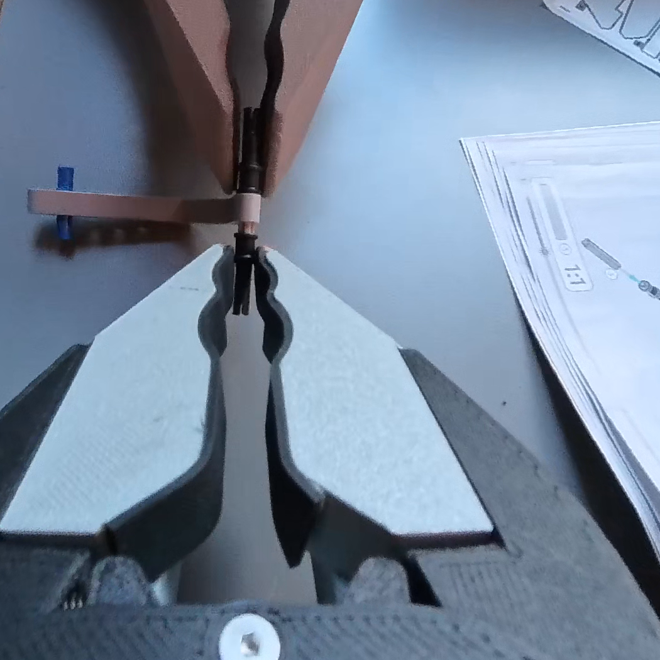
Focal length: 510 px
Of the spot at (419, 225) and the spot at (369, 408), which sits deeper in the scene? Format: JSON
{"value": "spot at (419, 225)"}
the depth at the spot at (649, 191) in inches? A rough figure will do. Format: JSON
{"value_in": 8}
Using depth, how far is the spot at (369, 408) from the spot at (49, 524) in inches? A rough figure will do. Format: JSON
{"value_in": 2}
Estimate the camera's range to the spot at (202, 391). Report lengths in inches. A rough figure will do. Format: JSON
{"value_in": 3}
